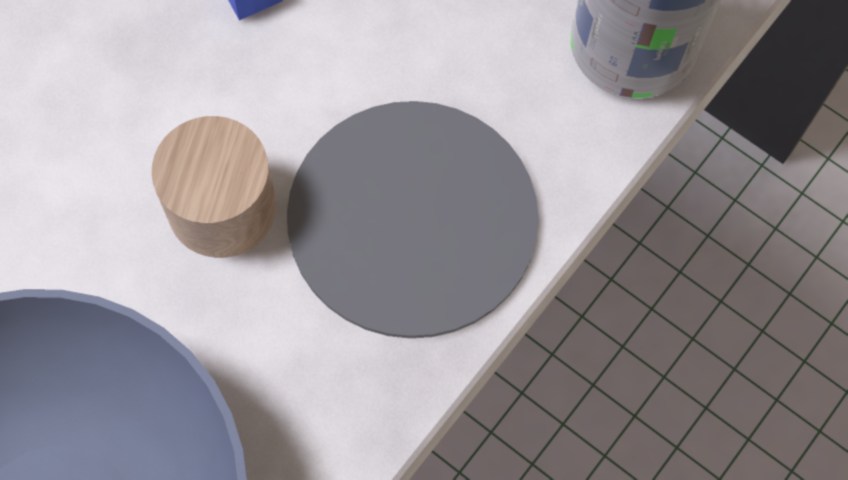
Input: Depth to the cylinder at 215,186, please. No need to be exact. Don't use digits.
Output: fifty-three centimetres
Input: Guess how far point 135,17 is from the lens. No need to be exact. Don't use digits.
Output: sixty centimetres
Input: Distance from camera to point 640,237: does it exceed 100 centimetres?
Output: yes
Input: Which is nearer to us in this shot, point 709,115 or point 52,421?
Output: point 52,421
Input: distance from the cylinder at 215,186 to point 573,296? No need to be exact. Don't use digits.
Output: ninety-six centimetres
